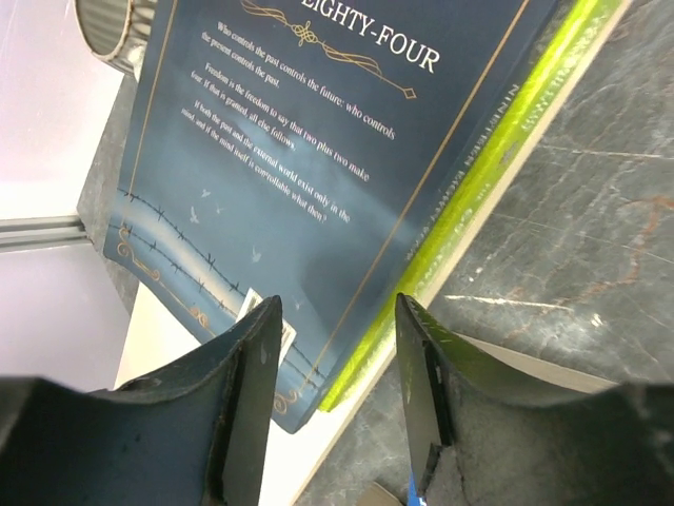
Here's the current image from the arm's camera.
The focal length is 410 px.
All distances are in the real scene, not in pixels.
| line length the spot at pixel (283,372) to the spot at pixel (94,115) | 17.2 in. |
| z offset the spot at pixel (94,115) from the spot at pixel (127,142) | 10.3 in. |
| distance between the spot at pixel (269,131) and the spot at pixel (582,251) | 6.2 in. |
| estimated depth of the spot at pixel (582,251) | 7.9 in. |
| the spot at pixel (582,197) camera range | 7.8 in. |
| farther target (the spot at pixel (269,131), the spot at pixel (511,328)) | The spot at pixel (511,328). |
